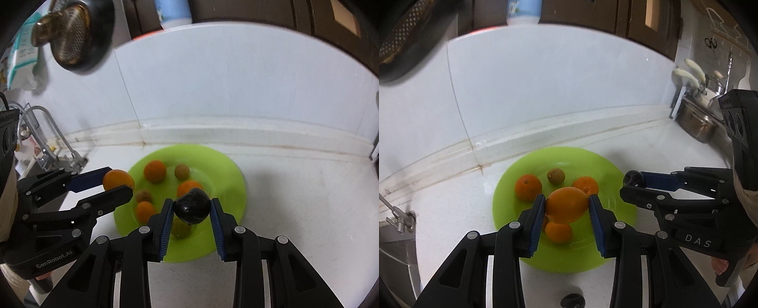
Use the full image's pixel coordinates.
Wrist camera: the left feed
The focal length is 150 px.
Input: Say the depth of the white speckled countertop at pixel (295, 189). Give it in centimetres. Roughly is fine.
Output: Somewhere near 21 centimetres.
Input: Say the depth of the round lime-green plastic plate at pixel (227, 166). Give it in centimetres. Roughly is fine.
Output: Somewhere near 24 centimetres.
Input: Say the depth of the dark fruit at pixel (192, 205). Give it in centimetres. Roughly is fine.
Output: Somewhere near 11 centimetres.
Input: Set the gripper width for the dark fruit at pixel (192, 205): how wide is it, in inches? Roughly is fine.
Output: 1 inch wide.
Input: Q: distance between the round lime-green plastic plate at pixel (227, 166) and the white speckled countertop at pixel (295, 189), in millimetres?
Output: Approximately 135 millimetres.
